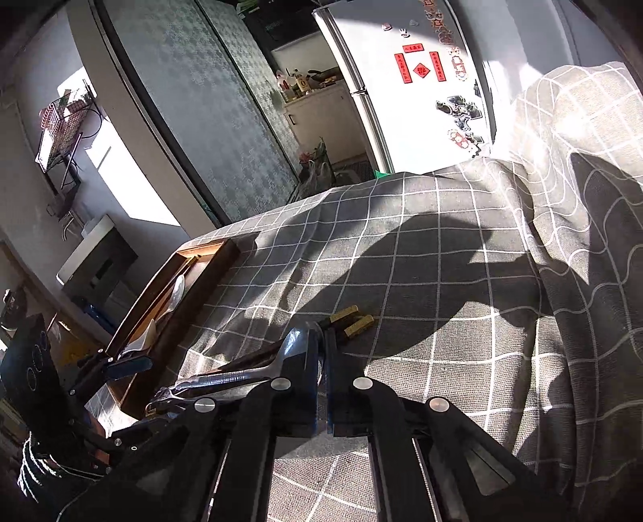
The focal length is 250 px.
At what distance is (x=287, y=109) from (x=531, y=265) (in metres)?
2.123

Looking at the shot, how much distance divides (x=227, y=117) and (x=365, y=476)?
1.472m

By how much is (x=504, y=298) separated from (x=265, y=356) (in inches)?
7.39

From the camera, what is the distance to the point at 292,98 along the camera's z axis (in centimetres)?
171.3

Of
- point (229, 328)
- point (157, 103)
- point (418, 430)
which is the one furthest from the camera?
point (157, 103)

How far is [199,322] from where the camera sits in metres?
0.271

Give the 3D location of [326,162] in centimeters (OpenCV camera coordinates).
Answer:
(4.7, -81.3, 173.6)

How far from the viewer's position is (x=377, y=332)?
169mm

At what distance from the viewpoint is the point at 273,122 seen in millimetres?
1566

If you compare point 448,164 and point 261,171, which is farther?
point 261,171

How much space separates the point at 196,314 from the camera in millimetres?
284

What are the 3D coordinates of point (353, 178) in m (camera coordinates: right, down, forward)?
(0.249, -0.693, 1.754)

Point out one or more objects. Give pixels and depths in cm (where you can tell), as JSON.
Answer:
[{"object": "chopsticks", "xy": [354, 321], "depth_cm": 18.1}, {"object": "large metal spoon", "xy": [293, 341]}]

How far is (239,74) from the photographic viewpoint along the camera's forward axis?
1.220 metres

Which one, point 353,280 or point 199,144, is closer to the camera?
point 353,280

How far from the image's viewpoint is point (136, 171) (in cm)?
58.6

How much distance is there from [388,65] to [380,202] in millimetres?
558

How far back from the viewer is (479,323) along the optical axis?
0.136 meters
